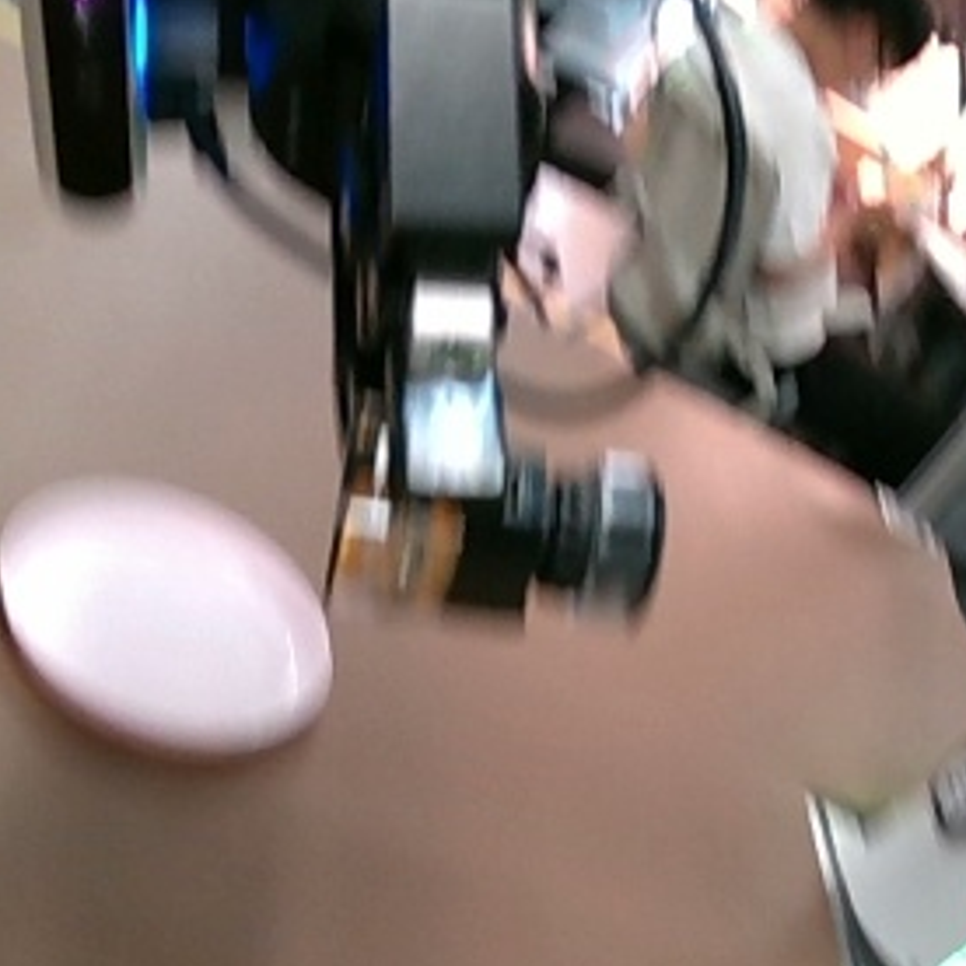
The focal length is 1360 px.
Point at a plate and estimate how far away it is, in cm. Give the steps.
Position in the image: (166, 621)
Edge pixels: (8, 617), (323, 617)
Size in pixels = 323 - 8 = 315 px
Physical size ≈ 18.4 cm
Distance = focal length × physical size / size in pixels = 1360 × 18.4 / 315 = 79.4 cm
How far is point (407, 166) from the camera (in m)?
0.36
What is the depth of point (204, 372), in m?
1.02
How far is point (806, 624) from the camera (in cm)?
124.1
